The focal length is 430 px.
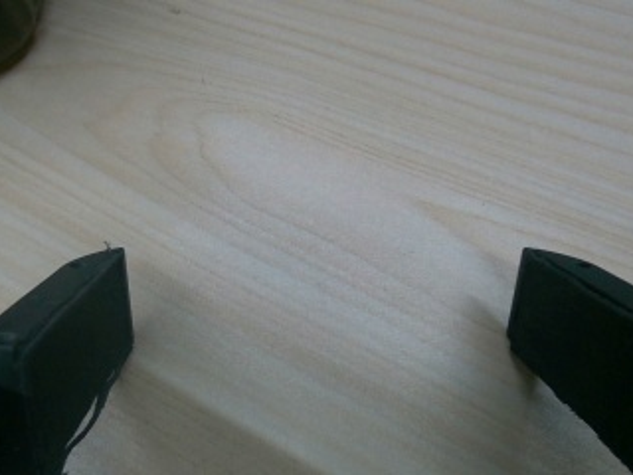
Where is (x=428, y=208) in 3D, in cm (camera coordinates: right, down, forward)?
(3.0, -0.8, 11.9)

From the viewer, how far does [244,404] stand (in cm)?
9.3

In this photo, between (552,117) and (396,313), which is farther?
(552,117)

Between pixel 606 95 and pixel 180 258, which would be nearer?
pixel 180 258

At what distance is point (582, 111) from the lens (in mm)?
139

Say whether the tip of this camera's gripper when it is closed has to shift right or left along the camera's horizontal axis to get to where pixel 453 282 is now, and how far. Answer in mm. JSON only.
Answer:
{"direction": "right", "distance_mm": 35}

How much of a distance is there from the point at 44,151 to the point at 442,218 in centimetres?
11.6

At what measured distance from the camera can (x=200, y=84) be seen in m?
0.14

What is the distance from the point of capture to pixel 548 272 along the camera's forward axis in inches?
3.15

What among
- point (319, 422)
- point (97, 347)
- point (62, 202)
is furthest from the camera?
point (62, 202)

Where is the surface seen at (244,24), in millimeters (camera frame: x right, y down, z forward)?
(-26, -76, 151)

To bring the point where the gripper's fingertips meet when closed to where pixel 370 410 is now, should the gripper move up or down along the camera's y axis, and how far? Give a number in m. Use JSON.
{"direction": "down", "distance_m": 0.031}

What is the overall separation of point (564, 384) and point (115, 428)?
8.8 centimetres

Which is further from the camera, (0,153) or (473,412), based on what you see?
(0,153)

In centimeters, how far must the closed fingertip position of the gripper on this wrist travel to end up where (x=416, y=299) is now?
2.7

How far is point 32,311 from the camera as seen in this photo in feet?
0.19

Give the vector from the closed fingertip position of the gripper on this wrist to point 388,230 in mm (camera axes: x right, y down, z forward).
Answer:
(20, -8, 3)

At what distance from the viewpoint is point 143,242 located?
110mm

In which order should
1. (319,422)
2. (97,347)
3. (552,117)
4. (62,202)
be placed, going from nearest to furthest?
(97,347) → (319,422) → (62,202) → (552,117)

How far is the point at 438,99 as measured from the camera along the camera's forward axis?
0.14 metres

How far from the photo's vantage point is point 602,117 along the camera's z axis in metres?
0.14

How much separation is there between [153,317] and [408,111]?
96 millimetres

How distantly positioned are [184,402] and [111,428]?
1.6cm

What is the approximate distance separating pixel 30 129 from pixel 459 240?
0.13 m

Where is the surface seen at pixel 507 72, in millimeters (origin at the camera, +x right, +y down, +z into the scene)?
(62, -54, 146)

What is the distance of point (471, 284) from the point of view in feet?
0.36

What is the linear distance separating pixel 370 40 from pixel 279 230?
0.265ft
